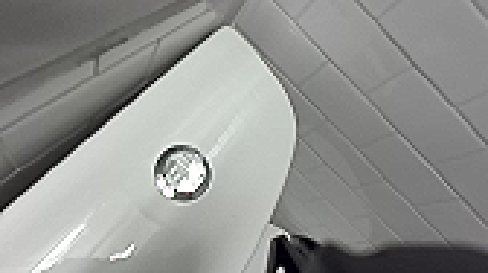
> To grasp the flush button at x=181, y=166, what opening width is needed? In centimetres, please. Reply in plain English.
A grasp on the flush button at x=181, y=166 requires a jaw opening of about 5.9 centimetres.
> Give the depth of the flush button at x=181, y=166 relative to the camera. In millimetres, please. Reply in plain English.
The camera is separated from the flush button at x=181, y=166 by 281 millimetres.
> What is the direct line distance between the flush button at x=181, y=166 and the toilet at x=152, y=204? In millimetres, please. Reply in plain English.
A string stretched from the flush button at x=181, y=166 to the toilet at x=152, y=204 would measure 49 millimetres.
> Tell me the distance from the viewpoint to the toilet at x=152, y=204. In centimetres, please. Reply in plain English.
The toilet at x=152, y=204 lies at roughly 25.3 centimetres from the camera.
